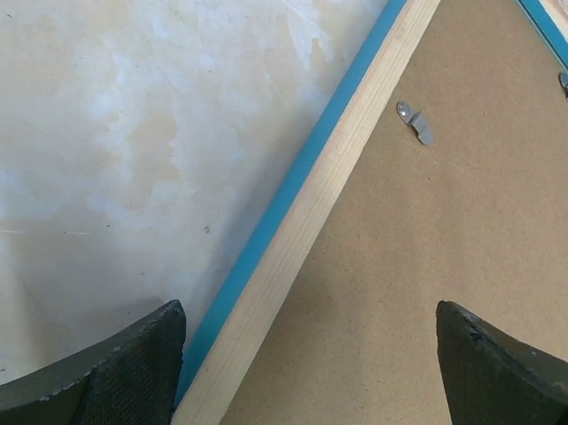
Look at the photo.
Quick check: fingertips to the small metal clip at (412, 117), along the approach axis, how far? Approximately 4.1 inches.
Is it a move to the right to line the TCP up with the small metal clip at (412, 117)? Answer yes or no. Yes.
